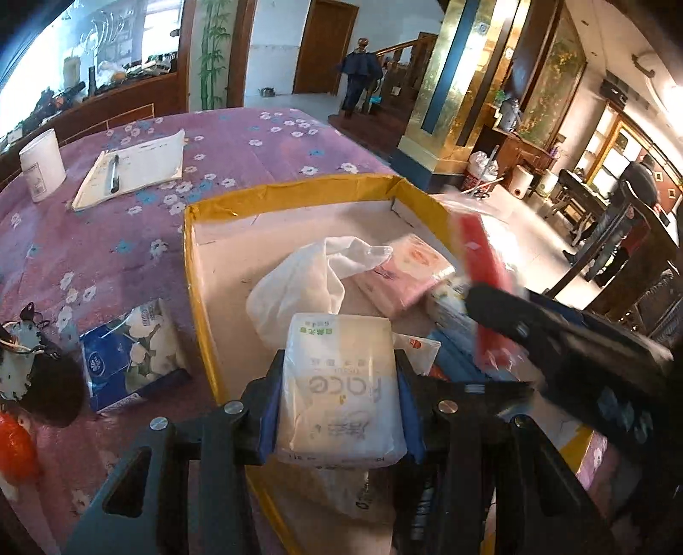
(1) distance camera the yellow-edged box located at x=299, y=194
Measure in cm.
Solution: 22.9
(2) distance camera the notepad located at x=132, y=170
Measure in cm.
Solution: 26.1
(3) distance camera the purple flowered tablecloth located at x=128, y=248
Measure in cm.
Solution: 18.5
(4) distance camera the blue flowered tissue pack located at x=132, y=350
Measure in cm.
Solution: 11.4
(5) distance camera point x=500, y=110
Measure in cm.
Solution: 157.3
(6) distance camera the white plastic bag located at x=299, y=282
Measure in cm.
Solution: 15.1
